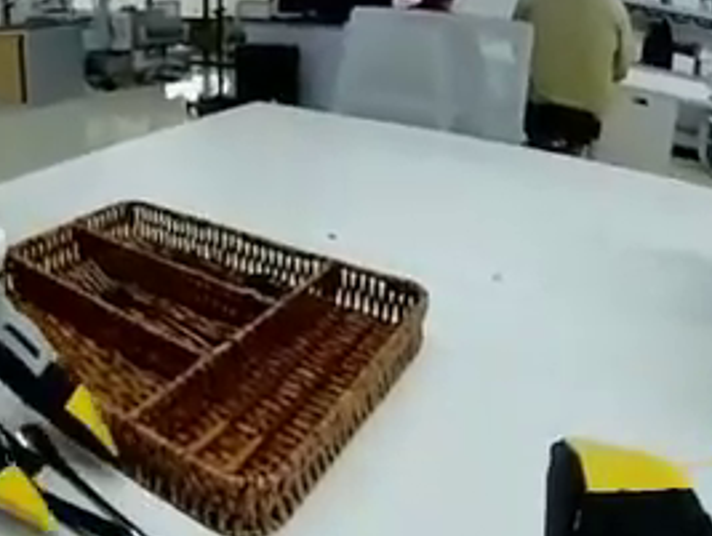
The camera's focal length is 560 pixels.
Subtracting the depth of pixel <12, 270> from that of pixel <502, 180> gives 0.45 m.
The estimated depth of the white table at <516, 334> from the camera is 0.50 m.
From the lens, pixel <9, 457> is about 0.24 m away.
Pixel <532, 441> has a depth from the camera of 0.38 m.
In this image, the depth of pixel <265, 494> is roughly 0.28 m.
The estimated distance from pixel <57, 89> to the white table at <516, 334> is 5.48 m.
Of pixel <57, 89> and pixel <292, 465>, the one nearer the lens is pixel <292, 465>.
